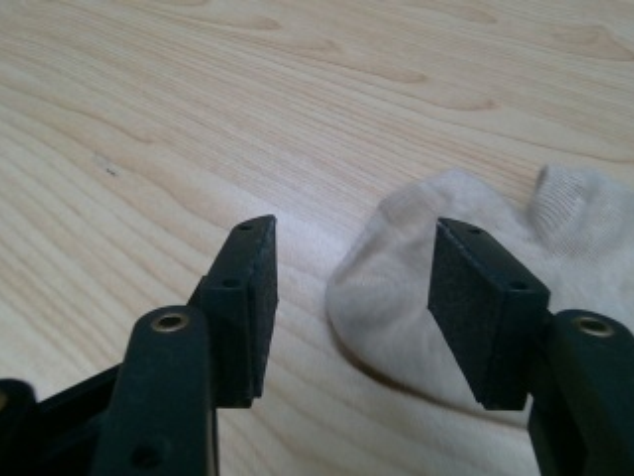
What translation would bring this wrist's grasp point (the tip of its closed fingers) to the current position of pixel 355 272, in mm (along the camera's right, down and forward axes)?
(4, 6, 38)

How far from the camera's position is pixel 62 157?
18.8cm

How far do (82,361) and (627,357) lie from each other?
0.149 metres

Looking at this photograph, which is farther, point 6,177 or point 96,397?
point 6,177

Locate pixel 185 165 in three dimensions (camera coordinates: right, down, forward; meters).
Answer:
(-0.055, -0.030, 0.182)

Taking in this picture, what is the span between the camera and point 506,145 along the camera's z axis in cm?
17.8

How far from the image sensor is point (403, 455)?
4.83 inches

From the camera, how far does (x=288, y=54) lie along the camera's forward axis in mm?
214

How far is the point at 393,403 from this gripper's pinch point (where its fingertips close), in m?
0.049

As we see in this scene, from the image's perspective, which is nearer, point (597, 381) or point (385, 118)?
point (597, 381)

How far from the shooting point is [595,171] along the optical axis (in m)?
0.167

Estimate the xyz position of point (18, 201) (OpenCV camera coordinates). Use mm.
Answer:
(-123, -15, 178)

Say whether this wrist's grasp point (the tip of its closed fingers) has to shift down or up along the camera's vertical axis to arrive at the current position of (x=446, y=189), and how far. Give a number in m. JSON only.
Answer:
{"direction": "up", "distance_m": 0.024}

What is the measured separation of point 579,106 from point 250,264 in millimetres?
176

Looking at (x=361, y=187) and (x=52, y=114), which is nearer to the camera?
(x=361, y=187)

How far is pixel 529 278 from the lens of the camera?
0.250ft

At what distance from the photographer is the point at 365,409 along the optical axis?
0.129 metres

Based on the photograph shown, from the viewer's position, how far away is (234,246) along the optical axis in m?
0.089

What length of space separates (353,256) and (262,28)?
0.142 metres

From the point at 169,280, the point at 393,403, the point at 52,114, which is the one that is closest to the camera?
the point at 393,403

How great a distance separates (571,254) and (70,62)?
24.8 cm

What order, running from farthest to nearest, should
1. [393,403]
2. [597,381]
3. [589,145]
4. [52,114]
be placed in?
[52,114] > [589,145] > [393,403] > [597,381]

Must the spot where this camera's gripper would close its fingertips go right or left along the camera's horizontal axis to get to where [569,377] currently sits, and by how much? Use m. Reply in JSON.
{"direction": "right", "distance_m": 0.027}

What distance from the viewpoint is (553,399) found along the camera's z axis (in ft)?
0.222

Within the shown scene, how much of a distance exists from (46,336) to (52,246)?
3.6cm

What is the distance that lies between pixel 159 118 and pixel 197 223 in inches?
2.48

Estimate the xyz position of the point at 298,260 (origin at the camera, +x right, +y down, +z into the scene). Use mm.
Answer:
(-7, 8, 156)
